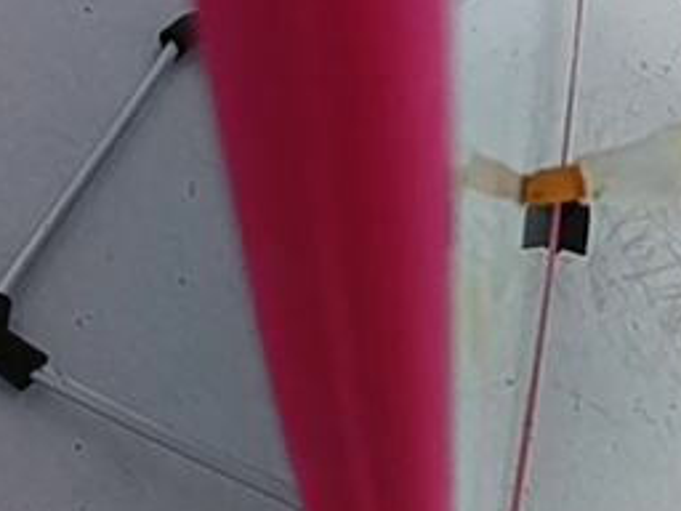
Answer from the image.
Measured in 3D, the distance from the spot at <105, 30> to the spot at <200, 198> is 72 millimeters.
Out of the spot at <203, 381> and the spot at <347, 283>, closest to the camera is the spot at <347, 283>.
Of the two, the spot at <583, 134> and the spot at <200, 198>, the one nearest the camera is the spot at <200, 198>.
The camera's distance to the spot at <105, 30> comes out to 296 millimeters.
The distance from the camera to the spot at <118, 491> is 212 millimeters.
The depth of the spot at <551, 405> is 307 millimeters.
